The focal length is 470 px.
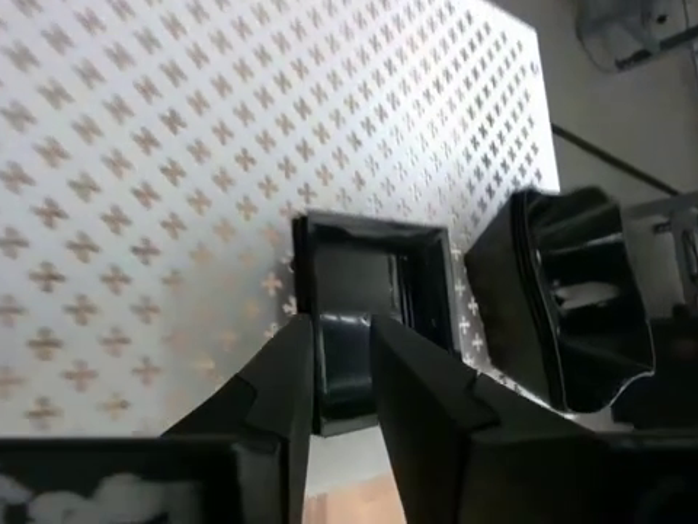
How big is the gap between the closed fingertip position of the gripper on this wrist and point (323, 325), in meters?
0.034

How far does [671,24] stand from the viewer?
10.260 feet

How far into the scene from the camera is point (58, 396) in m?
0.105

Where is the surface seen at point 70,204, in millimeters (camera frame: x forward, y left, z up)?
(114, 71, 15)

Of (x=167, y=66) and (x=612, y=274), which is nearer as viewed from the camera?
(x=167, y=66)

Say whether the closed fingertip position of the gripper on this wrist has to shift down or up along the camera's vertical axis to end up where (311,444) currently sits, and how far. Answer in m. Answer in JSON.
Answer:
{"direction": "down", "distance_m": 0.040}

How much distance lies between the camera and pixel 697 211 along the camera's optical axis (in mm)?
2639

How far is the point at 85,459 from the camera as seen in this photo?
32 millimetres

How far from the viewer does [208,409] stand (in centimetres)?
6.2

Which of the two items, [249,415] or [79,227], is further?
[79,227]

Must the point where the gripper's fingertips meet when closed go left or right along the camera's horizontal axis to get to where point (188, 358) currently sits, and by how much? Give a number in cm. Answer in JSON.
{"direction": "left", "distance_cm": 4.5}

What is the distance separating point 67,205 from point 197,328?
0.153 feet

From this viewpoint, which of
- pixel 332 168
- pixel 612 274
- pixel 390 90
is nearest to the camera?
pixel 332 168

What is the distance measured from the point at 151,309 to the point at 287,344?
5.5 centimetres

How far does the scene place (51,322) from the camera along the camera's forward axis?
0.351 feet

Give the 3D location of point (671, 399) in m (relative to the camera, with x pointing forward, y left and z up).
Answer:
(2.223, -1.421, -0.609)

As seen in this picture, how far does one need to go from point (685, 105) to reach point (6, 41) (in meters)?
4.785

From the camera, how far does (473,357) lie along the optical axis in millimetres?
210

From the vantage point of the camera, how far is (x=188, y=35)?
0.474ft

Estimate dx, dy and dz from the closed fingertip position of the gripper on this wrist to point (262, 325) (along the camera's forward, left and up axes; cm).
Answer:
(3.6, 2.7, -0.2)

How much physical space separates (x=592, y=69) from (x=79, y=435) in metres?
3.378

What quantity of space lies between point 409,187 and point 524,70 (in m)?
0.139

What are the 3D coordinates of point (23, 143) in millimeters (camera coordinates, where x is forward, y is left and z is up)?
(109, 80, 29)

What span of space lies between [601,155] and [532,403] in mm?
3095

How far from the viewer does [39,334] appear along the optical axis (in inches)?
4.13

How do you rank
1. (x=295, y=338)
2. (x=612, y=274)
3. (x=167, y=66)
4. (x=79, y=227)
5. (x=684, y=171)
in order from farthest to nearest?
(x=684, y=171), (x=612, y=274), (x=167, y=66), (x=79, y=227), (x=295, y=338)

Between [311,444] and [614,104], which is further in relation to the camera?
[614,104]
